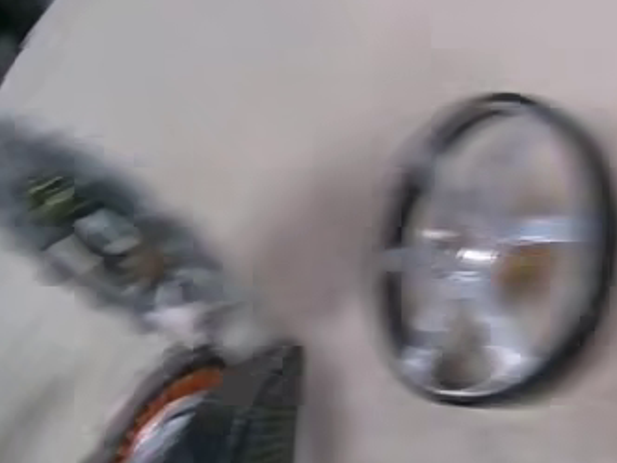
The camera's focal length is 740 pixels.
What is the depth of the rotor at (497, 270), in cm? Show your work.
True span: about 7.8 cm
Endpoints: (490, 405), (507, 93)
Apparent span = sqrt((507 - 490)^2 + (405 - 93)^2) = 312 px
Depth = focal length * true span / apparent span = 740 * 7.8 / 312 = 18.5 cm
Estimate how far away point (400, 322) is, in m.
0.193
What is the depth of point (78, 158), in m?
0.191
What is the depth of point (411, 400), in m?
0.190
